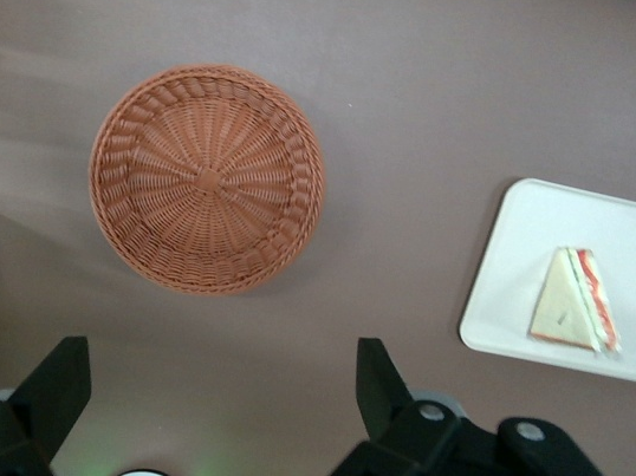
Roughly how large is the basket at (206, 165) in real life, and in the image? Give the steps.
True size: about 28.9 cm
Edges: (90, 180), (323, 180)
Apparent size = 323 - 90 = 233 px
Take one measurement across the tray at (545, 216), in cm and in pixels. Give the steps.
True size: about 26.7 cm
Edges: (545, 362), (579, 191)
Apparent size = sqrt((579 - 545)^2 + (362 - 191)^2) = 174 px
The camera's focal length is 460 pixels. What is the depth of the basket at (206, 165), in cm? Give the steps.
Distance = focal length * true size / apparent size = 460 * 28.9 / 233 = 57.1 cm
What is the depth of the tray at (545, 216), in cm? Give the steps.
Distance = focal length * true size / apparent size = 460 * 26.7 / 174 = 70.6 cm
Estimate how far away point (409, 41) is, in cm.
59.7
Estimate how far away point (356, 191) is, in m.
0.636
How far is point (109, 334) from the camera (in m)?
0.671
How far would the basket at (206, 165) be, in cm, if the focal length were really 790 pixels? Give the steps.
Distance = focal length * true size / apparent size = 790 * 28.9 / 233 = 98.0 cm
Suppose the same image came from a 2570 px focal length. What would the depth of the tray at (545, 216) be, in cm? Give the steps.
Distance = focal length * true size / apparent size = 2570 * 26.7 / 174 = 394.4 cm
